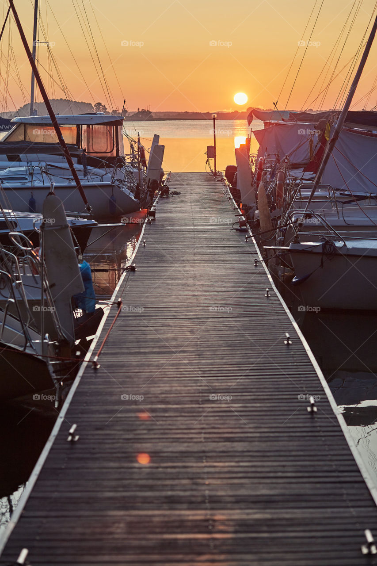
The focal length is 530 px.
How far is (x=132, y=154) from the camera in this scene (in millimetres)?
28328

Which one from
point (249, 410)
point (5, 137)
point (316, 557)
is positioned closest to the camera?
point (316, 557)

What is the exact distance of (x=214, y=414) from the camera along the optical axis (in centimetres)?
633

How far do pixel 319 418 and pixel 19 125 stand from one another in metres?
20.8

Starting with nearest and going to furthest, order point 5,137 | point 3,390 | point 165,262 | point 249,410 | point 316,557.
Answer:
1. point 316,557
2. point 249,410
3. point 3,390
4. point 165,262
5. point 5,137

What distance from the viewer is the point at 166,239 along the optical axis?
15391 mm

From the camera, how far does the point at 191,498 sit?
4918 mm

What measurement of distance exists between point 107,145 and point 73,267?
55.1ft

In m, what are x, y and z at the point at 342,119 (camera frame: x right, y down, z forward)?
(3.82, -4.06, 13.09)

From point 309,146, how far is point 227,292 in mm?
13024

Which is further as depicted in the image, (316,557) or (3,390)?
(3,390)

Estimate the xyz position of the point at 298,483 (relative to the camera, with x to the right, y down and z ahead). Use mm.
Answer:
(1063, 1948, 5113)

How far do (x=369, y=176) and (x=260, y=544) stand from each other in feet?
46.9

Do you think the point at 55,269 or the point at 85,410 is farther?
the point at 55,269

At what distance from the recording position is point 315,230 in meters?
14.2

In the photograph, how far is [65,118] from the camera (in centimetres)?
2362

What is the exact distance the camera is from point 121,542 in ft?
14.5

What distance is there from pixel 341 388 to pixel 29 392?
5.58 m

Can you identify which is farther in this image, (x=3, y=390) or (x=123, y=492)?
(x=3, y=390)

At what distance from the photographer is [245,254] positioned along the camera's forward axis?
13.6 meters

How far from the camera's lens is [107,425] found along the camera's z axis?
6066 mm

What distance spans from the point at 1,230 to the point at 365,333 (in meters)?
9.75

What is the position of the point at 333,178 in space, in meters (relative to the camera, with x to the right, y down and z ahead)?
(4.68, -3.35, 16.95)
